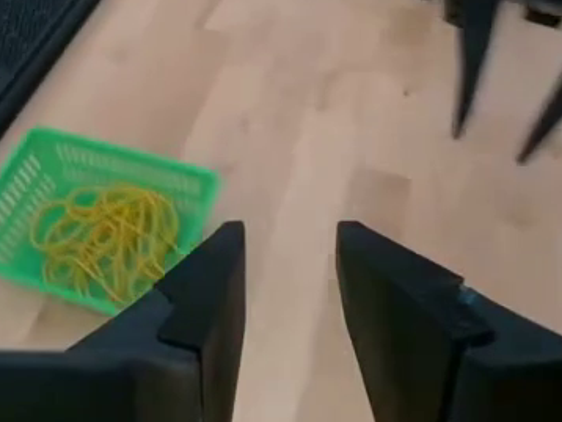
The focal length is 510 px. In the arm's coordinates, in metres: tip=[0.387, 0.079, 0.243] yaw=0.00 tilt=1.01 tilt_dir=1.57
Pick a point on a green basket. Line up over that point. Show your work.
Green basket: pixel (60, 162)
Where the gripper would land: below the image
Error right in the image: about -0.154 m
Error up in the image: about 0.193 m
Image right, in the arm's axes = (cos(yaw), sin(yaw)) = (cos(0.00), sin(0.00)) = (1.000, 0.000)
Image up, in the arm's axes = (-sin(yaw), cos(yaw)) = (0.000, 1.000)
Move = error right * image right + error up * image up = -0.154 * (1.000, 0.000) + 0.193 * (0.000, 1.000) = (-0.154, 0.193) m
Goal = tip + move = (0.387, 0.079) + (-0.154, 0.193) = (0.233, 0.272) m
Distance to move = sqrt((-0.154)^2 + 0.193^2) = 0.247 m
Lined up already (within 0.02 m)? 0.247 >= 0.02, so no
